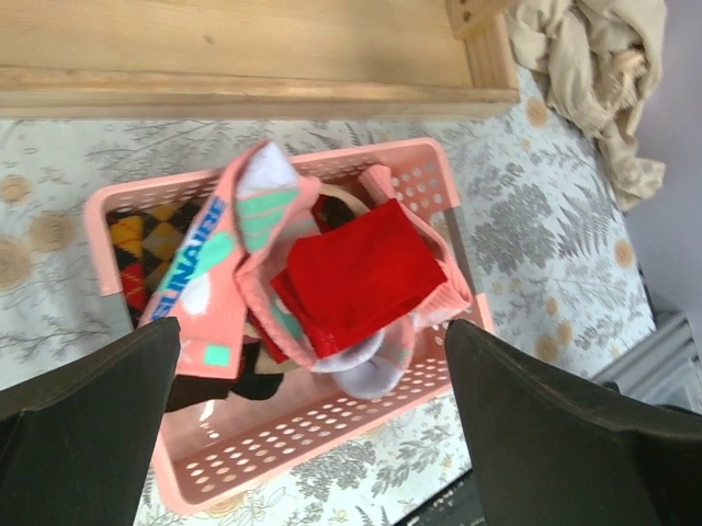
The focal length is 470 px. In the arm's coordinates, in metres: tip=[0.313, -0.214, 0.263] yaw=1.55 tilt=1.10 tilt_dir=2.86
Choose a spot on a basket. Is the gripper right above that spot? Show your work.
Basket: pixel (231, 441)
Spot straight below the gripper: (171, 338)
Offset right in the picture ≈ 0.049 m
Offset up in the picture ≈ -0.079 m
Picture right, in the arm's axes = (cos(yaw), sin(yaw)) = (cos(1.55), sin(1.55)) = (0.021, 1.000)
Picture up, in the arm's axes = (-sin(yaw), cos(yaw)) = (-1.000, 0.021)
Move = offset right × picture right + offset up × picture up = 0.049 × (0.021, 1.000) + (-0.079) × (-1.000, 0.021) = (0.080, 0.047) m
Goal = tip + move = (0.313, -0.214) + (0.080, 0.047) = (0.393, -0.167) m
Length of the move = √(0.080² + 0.047²) = 0.093 m
Lined up (within 0.02 m)? 0.093 ≥ 0.02, so no
